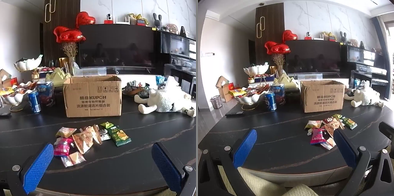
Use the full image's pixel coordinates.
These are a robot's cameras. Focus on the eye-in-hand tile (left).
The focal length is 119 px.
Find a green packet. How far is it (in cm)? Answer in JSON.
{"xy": [119, 136], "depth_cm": 37.4}
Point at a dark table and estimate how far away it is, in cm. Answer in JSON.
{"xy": [168, 138], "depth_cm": 35.7}
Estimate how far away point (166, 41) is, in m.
1.45
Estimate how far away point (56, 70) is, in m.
0.67
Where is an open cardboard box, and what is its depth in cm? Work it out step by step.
Position in the image: (93, 97)
Edges: (63, 97), (121, 95)
Span in pixels = √((121 − 63)² + (97 − 95)²) = 58 px
True span ≈ 22.9 cm
Depth = focal length × true span / span in pixels = 119 × 22.9 / 58 = 47.0 cm
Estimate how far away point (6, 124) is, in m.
0.44
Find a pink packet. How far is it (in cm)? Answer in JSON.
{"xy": [62, 149], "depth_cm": 30.7}
